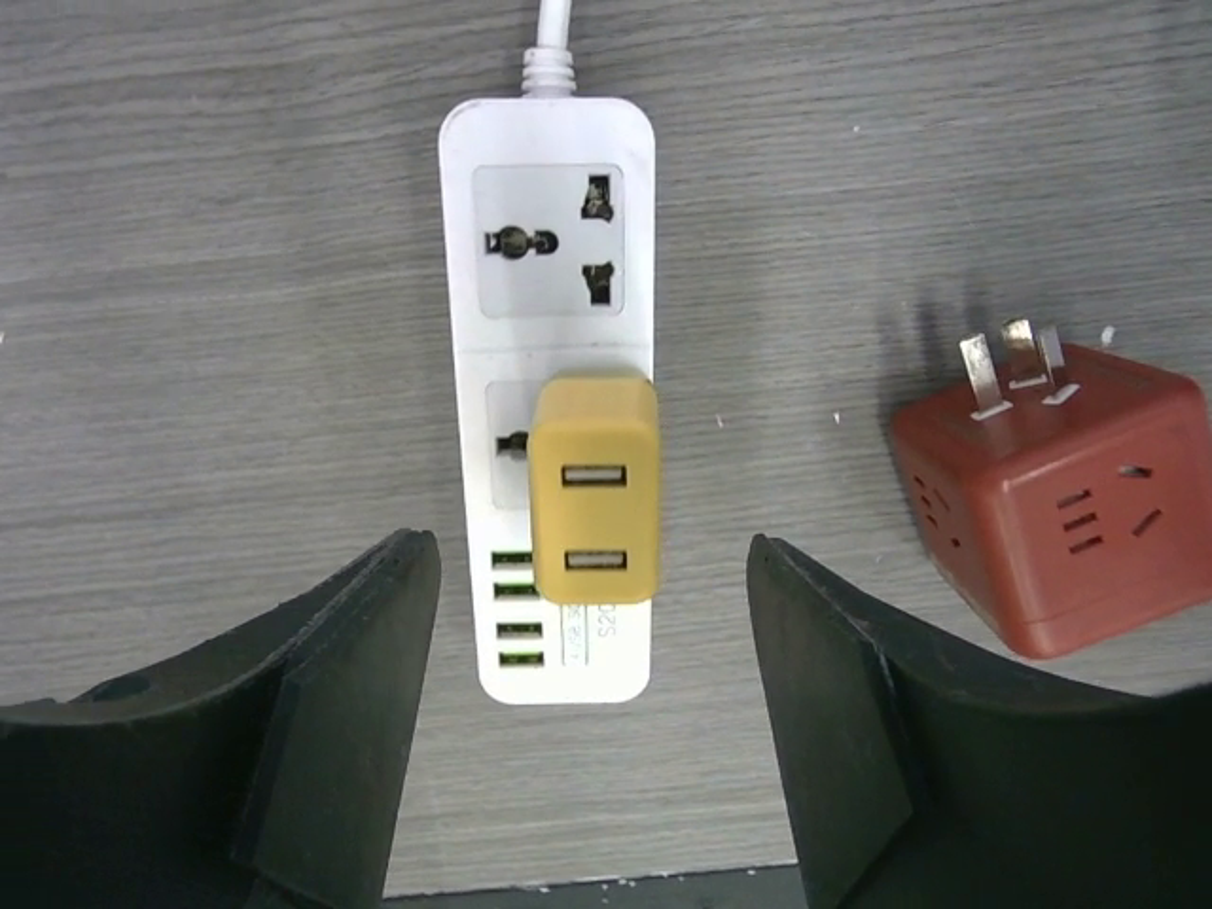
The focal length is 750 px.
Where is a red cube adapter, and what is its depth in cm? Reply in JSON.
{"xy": [1057, 491], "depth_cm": 16.6}
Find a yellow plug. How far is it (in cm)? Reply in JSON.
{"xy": [595, 434], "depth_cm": 14.0}
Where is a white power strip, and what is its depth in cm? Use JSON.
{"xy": [553, 283], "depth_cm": 17.5}
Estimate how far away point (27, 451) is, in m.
0.216
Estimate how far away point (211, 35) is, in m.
0.182
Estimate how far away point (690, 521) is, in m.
0.229
